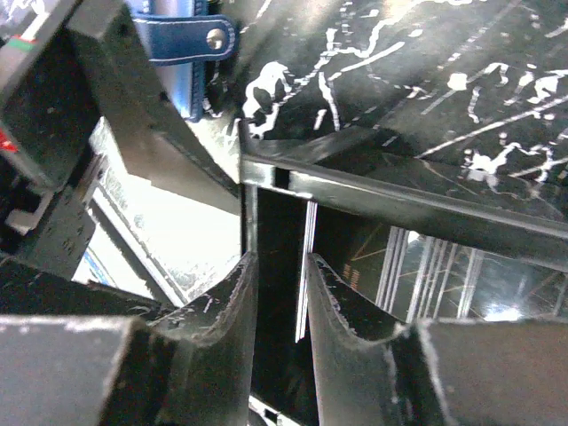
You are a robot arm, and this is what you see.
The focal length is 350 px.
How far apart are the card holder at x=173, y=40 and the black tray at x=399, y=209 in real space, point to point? 14.1 centimetres
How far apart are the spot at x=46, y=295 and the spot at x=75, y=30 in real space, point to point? 8.4 centimetres
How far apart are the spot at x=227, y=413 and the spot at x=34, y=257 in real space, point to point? 10.7 centimetres
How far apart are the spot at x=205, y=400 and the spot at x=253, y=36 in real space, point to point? 17.5 centimetres
